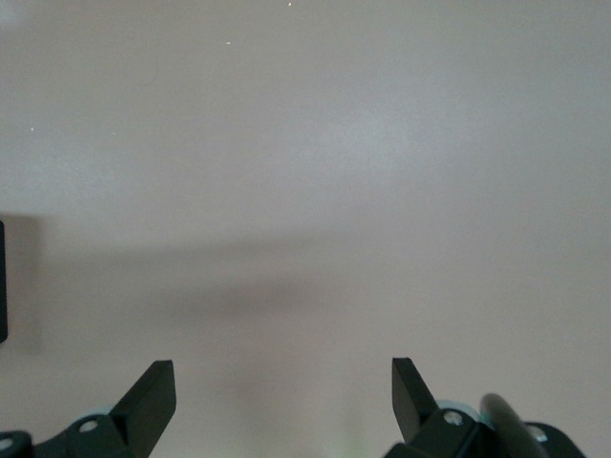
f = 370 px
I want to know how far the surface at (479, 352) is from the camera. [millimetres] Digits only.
638
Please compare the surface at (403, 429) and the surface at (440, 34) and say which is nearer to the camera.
surface at (403, 429)
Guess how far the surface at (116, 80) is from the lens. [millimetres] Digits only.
600
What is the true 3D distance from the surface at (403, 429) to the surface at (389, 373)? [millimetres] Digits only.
547
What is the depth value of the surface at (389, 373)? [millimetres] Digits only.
649
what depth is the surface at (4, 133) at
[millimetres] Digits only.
618
